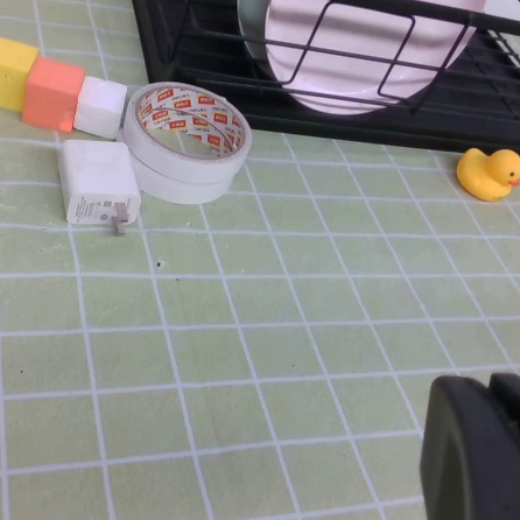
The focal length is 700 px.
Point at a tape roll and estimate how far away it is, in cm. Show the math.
Pixel: (171, 106)
Edge pixels: (126, 115), (247, 152)
Size in pixels = √((247 - 126)² + (152 - 115)²) = 127 px
Real size ≈ 8.9 cm
Distance = focal length × real size / size in pixels = 700 × 8.9 / 127 = 49.1 cm
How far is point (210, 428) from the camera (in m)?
0.38
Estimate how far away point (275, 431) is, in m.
0.39
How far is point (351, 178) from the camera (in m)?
0.58
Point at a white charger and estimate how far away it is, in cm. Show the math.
Pixel: (97, 175)
Edge pixels: (62, 185), (136, 185)
Size in pixels = 136 - 62 = 74 px
Real size ≈ 4.7 cm
Distance = focal length × real size / size in pixels = 700 × 4.7 / 74 = 44.5 cm
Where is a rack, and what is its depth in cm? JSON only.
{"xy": [485, 100], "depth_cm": 69.0}
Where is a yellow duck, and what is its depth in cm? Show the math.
Pixel: (490, 176)
Edge pixels: (489, 201), (490, 155)
Size in pixels = √((490 - 489)² + (201 - 155)²) = 46 px
Real size ≈ 3.8 cm
Distance = focal length × real size / size in pixels = 700 × 3.8 / 46 = 57.8 cm
